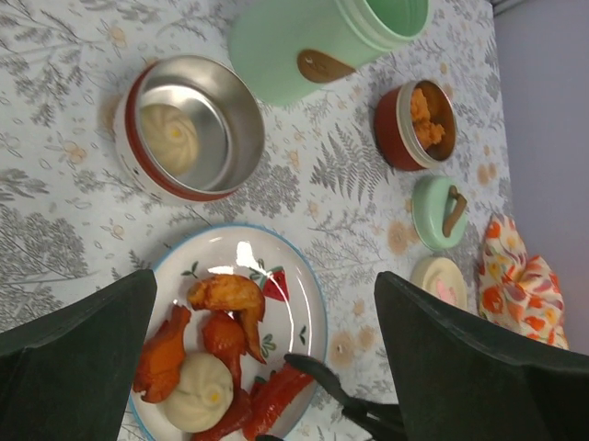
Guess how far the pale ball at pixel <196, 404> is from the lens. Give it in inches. The depth is 11.3 in.
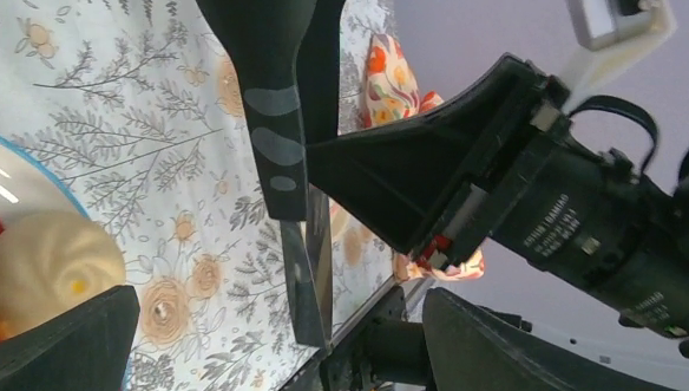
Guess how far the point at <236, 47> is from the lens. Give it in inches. The depth is 7.0 in.
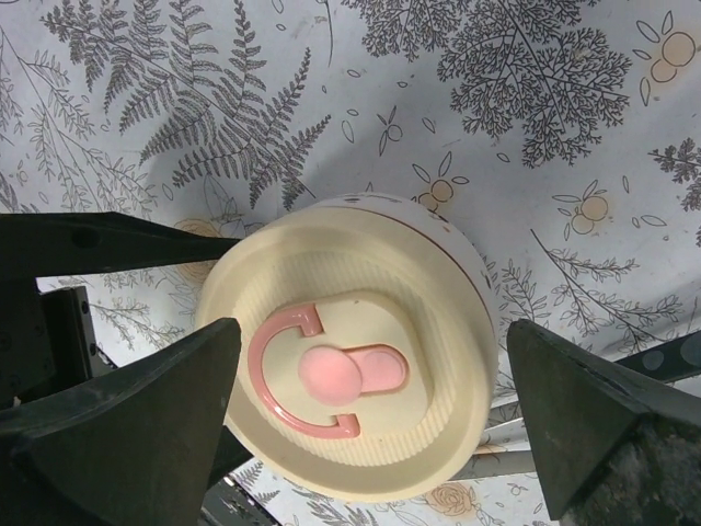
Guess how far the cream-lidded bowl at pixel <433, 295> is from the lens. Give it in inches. The depth is 5.8 in.
